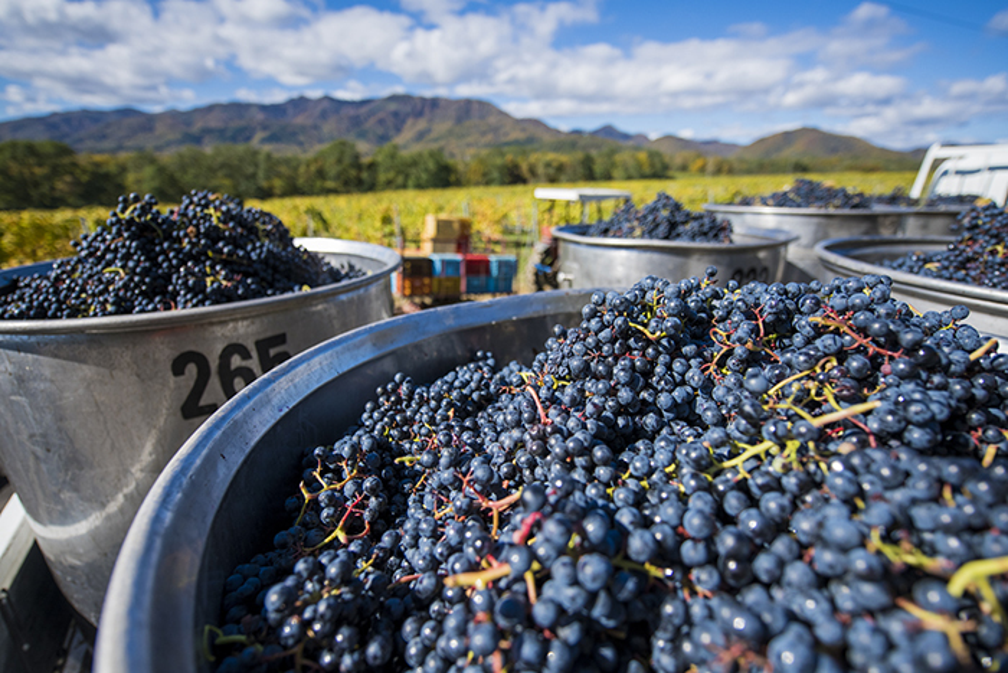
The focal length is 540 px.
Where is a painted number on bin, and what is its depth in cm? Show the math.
Location: (226, 371)
Endpoints: (182, 404), (285, 342)
Span in pixels = sqrt((285 - 182)**2 + (404 - 342)**2) = 120 px
Physical span ~ 28.6 cm
Depth = focal length * physical span / span in pixels = 540 * 28.6 / 120 = 128.7 cm
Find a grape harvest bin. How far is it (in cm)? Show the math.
Location: (666, 257)
Endpoints: (559, 260), (784, 257)
Span in pixels = sqrt((784 - 559)**2 + (260 - 257)**2) = 225 px
Physical span ~ 80.3 cm
Depth = focal length * physical span / span in pixels = 540 * 80.3 / 225 = 192.7 cm
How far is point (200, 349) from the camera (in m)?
1.240
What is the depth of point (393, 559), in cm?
87.1
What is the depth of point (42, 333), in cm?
113.6
